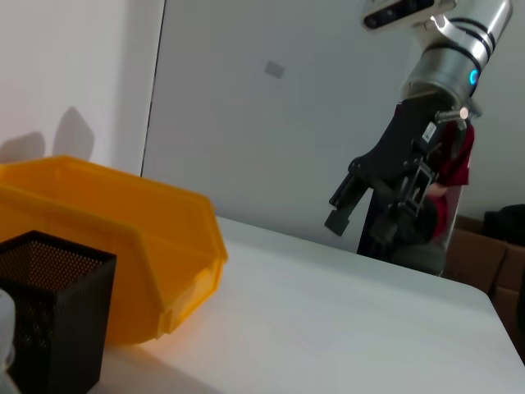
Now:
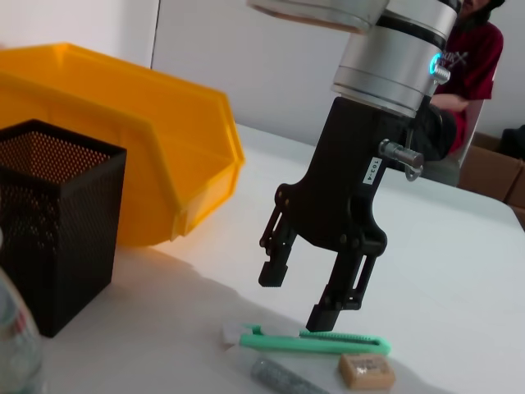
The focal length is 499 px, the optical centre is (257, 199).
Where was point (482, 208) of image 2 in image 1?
[457, 294]
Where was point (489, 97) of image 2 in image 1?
[466, 182]
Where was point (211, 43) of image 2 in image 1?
[197, 146]
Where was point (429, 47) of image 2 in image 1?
moved
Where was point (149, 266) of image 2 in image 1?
[136, 364]
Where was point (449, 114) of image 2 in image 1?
[430, 200]
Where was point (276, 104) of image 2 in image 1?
[259, 200]
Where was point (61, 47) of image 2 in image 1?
[59, 160]
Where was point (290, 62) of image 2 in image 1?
[270, 162]
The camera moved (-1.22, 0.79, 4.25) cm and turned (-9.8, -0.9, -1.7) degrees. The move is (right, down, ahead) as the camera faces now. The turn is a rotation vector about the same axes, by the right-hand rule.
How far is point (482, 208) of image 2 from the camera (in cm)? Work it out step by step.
In image 1: (457, 294)
Lens distortion: small
Without the rotation = (457, 294) rotated by (9.8, 0.9, 1.7) degrees = (461, 214)
Disparity in x = 461 - 482 = -21 px
Pixels from centre = 461 - 257 = 204 px
Depth = (focal length · move right - pixels from centre · move ahead) / disparity = (499 · (-1.22) - 204 · 4.25) / (-21) = (-608.78 - 867) / (-21) = -1475.78 / (-21) = 70.3 cm
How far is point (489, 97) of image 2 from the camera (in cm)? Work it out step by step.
In image 1: (466, 182)
Lens distortion: small
Without the rotation = (466, 182) rotated by (9.8, 0.9, 1.7) degrees = (481, 101)
Disparity in x = 481 - 489 = -8 px, too small to triangulate
Estimated depth ≈ 213.6 cm
